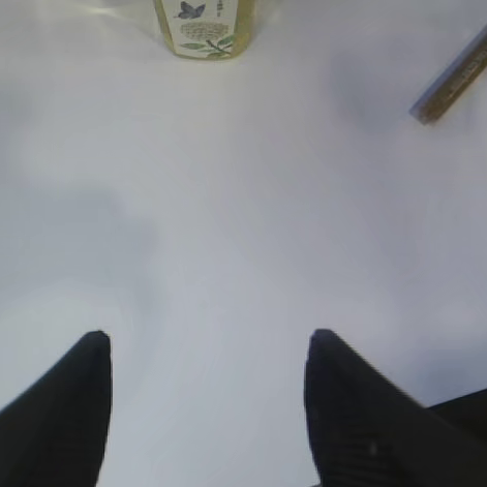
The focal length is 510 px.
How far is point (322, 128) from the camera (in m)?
0.347
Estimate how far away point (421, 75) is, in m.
0.346
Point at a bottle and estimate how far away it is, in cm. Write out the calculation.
Pixel: (210, 30)
Opposite edges: (161, 29), (251, 29)
Apparent size = 251 - 161 = 90 px
True size ~ 5.7 cm
Depth = focal length * true size / apparent size = 510 * 5.7 / 90 = 32.3 cm
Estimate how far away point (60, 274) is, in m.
0.350
